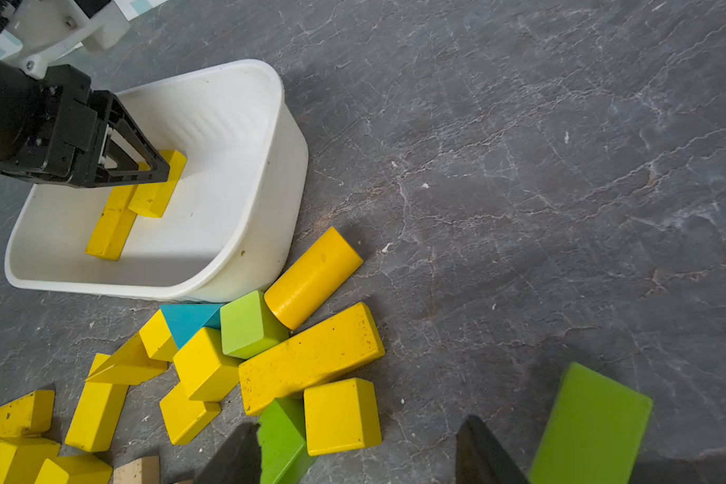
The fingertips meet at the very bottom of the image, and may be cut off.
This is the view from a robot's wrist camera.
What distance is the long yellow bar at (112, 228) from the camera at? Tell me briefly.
Approximately 323 mm.
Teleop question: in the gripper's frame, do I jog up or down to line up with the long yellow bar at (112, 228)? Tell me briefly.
It's down.
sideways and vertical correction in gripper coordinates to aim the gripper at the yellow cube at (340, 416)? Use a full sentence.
Move the gripper 7 mm to the left and 59 mm down.
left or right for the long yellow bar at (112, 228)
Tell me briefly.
Left for the long yellow bar at (112, 228).
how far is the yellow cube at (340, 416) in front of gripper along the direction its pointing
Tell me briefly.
The yellow cube at (340, 416) is 59 mm ahead.
